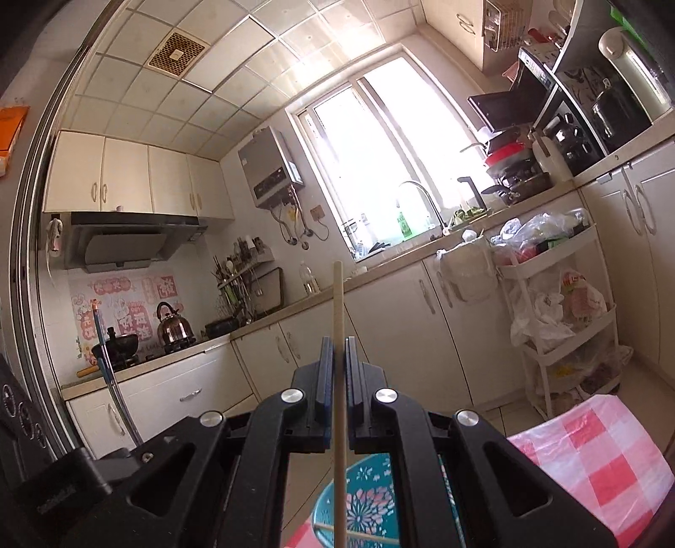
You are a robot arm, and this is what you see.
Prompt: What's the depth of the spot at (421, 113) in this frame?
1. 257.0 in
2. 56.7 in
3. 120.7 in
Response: 2

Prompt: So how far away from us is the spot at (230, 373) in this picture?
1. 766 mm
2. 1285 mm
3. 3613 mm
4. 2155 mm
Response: 2

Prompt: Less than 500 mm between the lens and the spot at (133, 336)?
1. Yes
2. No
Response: 2

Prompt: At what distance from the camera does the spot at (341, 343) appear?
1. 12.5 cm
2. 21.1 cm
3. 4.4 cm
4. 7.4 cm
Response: 1

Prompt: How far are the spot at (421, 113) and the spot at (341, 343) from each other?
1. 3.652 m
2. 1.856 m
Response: 2

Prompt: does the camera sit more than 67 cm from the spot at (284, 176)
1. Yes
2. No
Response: 1

